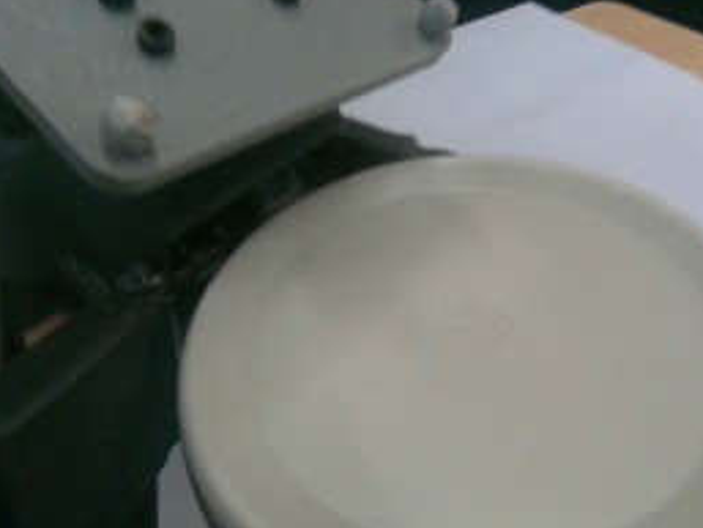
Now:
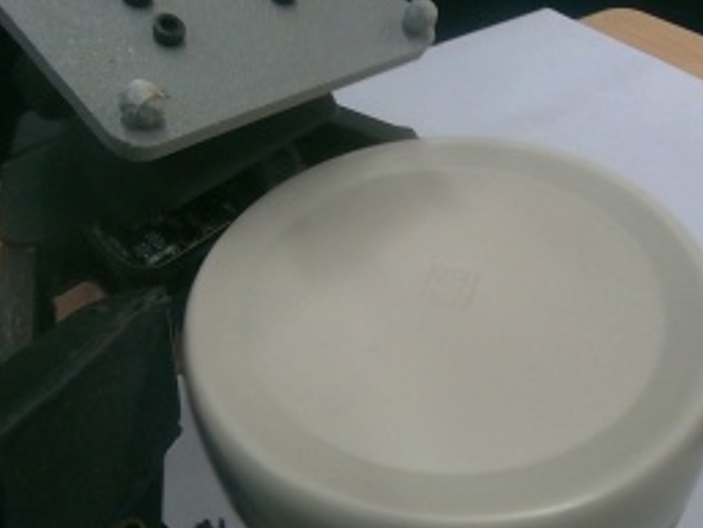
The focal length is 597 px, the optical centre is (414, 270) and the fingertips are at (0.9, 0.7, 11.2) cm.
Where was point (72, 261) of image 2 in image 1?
[44, 295]
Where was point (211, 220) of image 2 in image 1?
[202, 245]
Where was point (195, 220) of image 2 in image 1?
[183, 246]
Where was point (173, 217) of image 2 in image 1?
[159, 246]
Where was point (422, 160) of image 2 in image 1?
[438, 180]
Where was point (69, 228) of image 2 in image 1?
[40, 261]
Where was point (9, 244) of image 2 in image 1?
out of view
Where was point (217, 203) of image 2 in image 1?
[207, 227]
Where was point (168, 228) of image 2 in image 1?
[153, 257]
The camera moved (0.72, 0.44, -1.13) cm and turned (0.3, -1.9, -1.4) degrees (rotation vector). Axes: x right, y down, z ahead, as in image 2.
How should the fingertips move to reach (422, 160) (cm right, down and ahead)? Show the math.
Match in image 1: (438, 180)
Lens distortion: small
With the camera's turn undone = (438, 180) rotated by (-0.3, 1.9, 1.4) degrees = (460, 184)
Shift in x = 460 - 422 = 38 px
Pixels from centre = 460 - 414 = 46 px
Depth = (focal length * move right - pixels from centre * move ahead) / shift = (597 * 0.72 - 46 * (-1.13)) / 38 = (429.84 - (-51.98)) / 38 = 481.82 / 38 = 12.7 cm
Right of the camera = (x - centre x) * depth / focal length = (422 - 414) * 12.7 / 597 = 0.2 cm
Down from the camera = (y - centre y) * depth / focal length = (160 - 270) * 12.7 / 597 = -2.3 cm
Offset = (right, down, depth) - fingertips = (0.2, -2.3, 12.7) - (0.9, 0.7, 11.2) = (-0.7, -3.0, 1.5) cm
Would closing now pinch that exact spot? no
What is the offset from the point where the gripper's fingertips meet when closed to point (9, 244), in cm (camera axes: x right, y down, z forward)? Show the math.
Match in image 1: out of view, so can't triangulate
Depth by eye ≈ 11.9 cm
Right of the camera = (x - centre x) * depth / focal length = (9 - 414) * 11.9 / 597 = -8.1 cm
Down from the camera = (y - centre y) * depth / focal length = (244 - 270) * 11.9 / 597 = -0.5 cm
Offset = (right, down, depth) - fingertips = (-8.1, -0.5, 11.9) - (0.9, 0.7, 11.2) = (-9.0, -1.2, 0.7) cm
Would closing now pinch that exact spot? no
